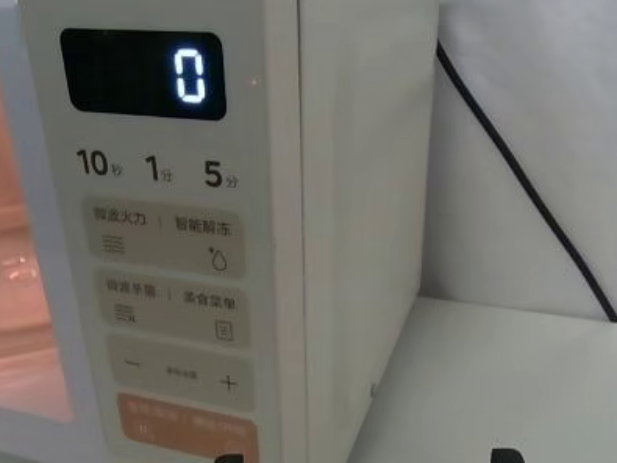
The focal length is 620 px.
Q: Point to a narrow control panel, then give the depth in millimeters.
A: (x=160, y=247), 201 mm
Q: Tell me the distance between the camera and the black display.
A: 177 mm
